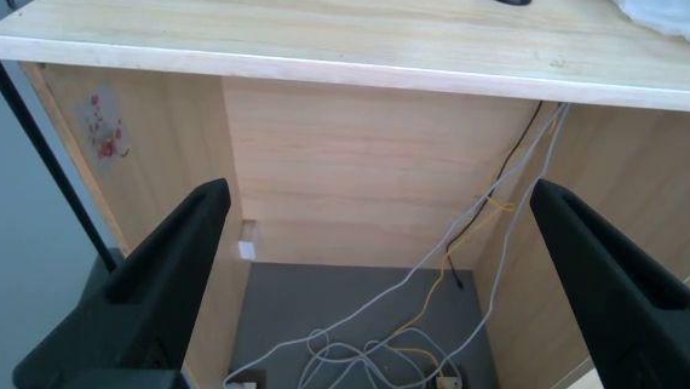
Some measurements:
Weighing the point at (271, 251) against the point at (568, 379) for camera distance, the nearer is the point at (568, 379).
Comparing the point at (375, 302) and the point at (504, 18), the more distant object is the point at (375, 302).
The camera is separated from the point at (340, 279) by 4.3 ft.
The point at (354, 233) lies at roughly 4.1 ft from the camera.
